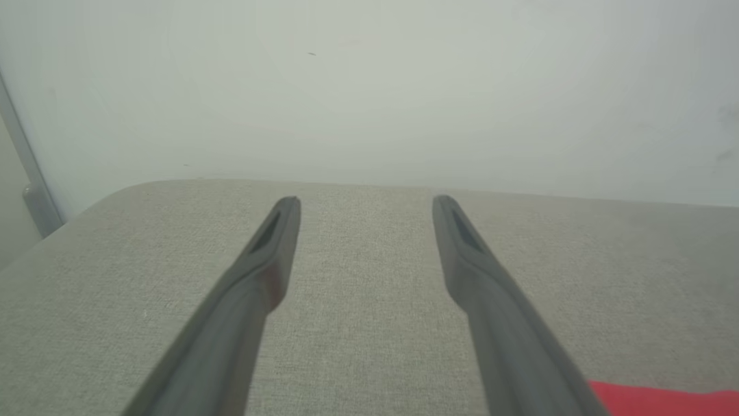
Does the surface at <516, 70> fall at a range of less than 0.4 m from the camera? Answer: No
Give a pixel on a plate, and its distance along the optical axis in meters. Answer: No plate visible
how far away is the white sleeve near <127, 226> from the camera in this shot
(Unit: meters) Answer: No white sleeve in view
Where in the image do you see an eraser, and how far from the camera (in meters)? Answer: Eraser not visible
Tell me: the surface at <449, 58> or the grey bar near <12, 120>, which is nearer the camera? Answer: The surface at <449, 58>
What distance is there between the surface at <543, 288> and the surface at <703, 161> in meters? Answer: 0.657 m
